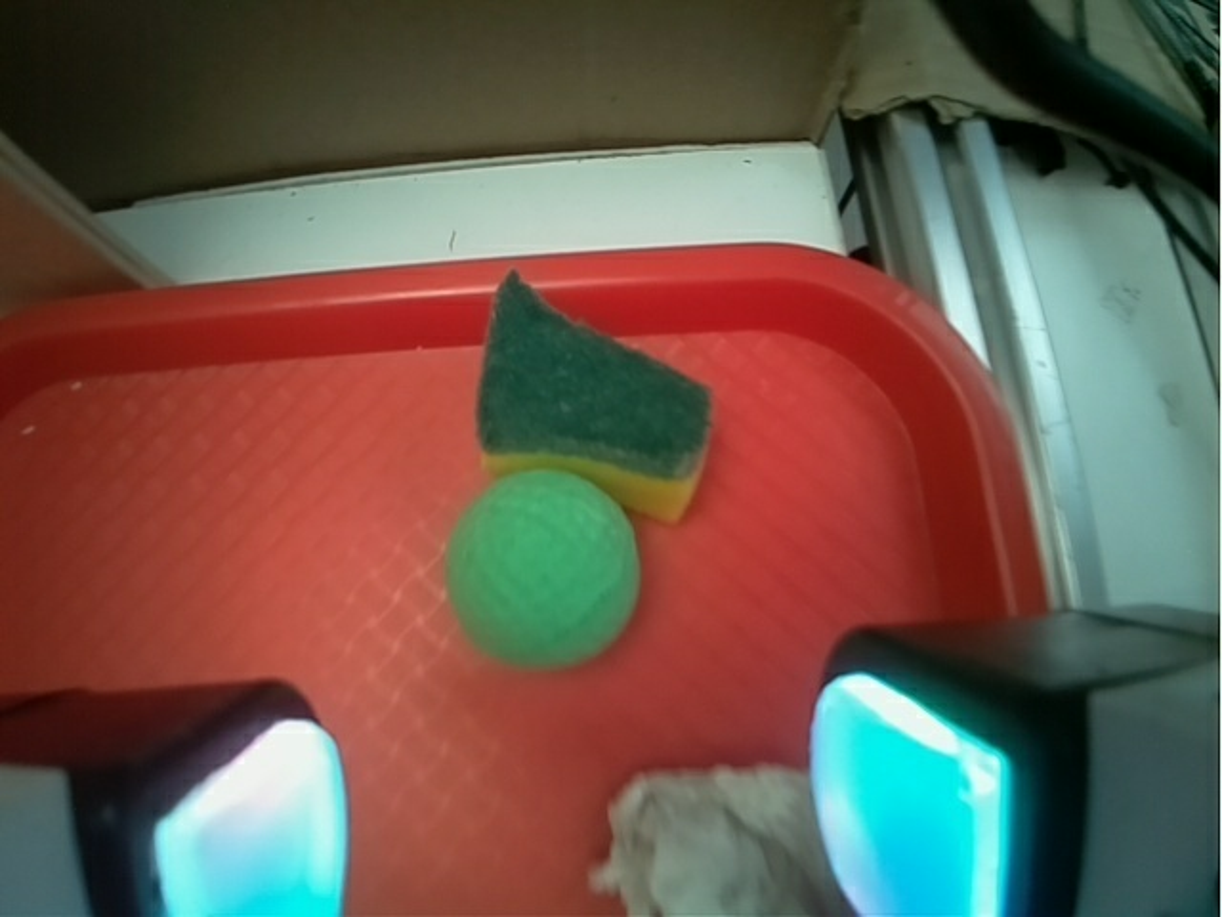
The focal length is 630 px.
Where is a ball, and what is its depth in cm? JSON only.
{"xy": [545, 570], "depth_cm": 12.3}
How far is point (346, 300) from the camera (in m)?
0.161
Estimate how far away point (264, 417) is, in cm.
17.1
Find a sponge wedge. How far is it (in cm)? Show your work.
Pixel: (596, 405)
Endpoints: (483, 368), (710, 430)
Apparent size = √((710 − 483)² + (430 − 368)²) = 235 px
Physical size ≈ 5.1 cm
Depth = focal length × physical size ÷ apparent size = 630 × 5.1 ÷ 235 = 13.7 cm
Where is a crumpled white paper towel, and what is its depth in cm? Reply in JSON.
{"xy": [711, 831], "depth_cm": 12.9}
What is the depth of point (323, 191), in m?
0.191
